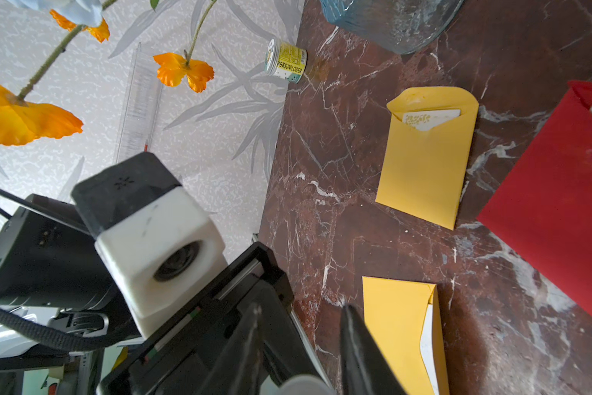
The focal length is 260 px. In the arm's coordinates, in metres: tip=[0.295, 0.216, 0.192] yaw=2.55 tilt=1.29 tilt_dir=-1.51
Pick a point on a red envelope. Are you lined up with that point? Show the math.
Red envelope: at (579, 208)
Where the gripper would land, going straight down: (561, 304)
Offset right in the picture ≈ 0.027 m
Offset up in the picture ≈ 0.053 m
Picture right, in the arm's axes = (cos(yaw), sin(yaw)) = (cos(2.55), sin(2.55)) = (-0.830, 0.558)
Picture up, in the arm's axes = (-sin(yaw), cos(yaw)) = (-0.558, -0.830)
Move = offset right * picture right + offset up * picture up = 0.027 * (-0.830, 0.558) + 0.053 * (-0.558, -0.830) = (-0.052, -0.029) m
Target = tip + move = (0.295, 0.216) + (-0.052, -0.029) = (0.243, 0.187) m
Distance to move = sqrt((-0.052)^2 + (-0.029)^2) = 0.060 m
Lined up (within 0.02 m)? 0.060 >= 0.02, so no
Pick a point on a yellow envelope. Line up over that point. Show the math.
Yellow envelope: at (426, 157)
Where the gripper would land, going straight down: (561, 304)
Offset right in the picture ≈ -0.072 m
Offset up in the picture ≈ 0.127 m
Picture right, in the arm's axes = (cos(yaw), sin(yaw)) = (cos(2.55), sin(2.55)) = (-0.830, 0.558)
Picture up, in the arm's axes = (-sin(yaw), cos(yaw)) = (-0.558, -0.830)
Move = offset right * picture right + offset up * picture up = -0.072 * (-0.830, 0.558) + 0.127 * (-0.558, -0.830) = (-0.011, -0.146) m
Target = tip + move = (0.295, 0.216) + (-0.011, -0.146) = (0.284, 0.070) m
Distance to move = sqrt((-0.011)^2 + (-0.146)^2) = 0.146 m
Lined up before moving (within 0.02 m)? 0.146 >= 0.02, so no
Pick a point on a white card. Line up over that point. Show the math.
White card: at (423, 119)
Where the gripper would land, going straight down: (561, 304)
Offset right in the picture ≈ -0.066 m
Offset up in the picture ≈ 0.168 m
Picture right, in the arm's axes = (cos(yaw), sin(yaw)) = (cos(2.55), sin(2.55)) = (-0.830, 0.558)
Picture up, in the arm's axes = (-sin(yaw), cos(yaw)) = (-0.558, -0.830)
Move = offset right * picture right + offset up * picture up = -0.066 * (-0.830, 0.558) + 0.168 * (-0.558, -0.830) = (-0.039, -0.176) m
Target = tip + move = (0.295, 0.216) + (-0.039, -0.176) = (0.256, 0.040) m
Distance to move = sqrt((-0.039)^2 + (-0.176)^2) = 0.180 m
Lined up before moving (within 0.02 m)? 0.180 >= 0.02, so no
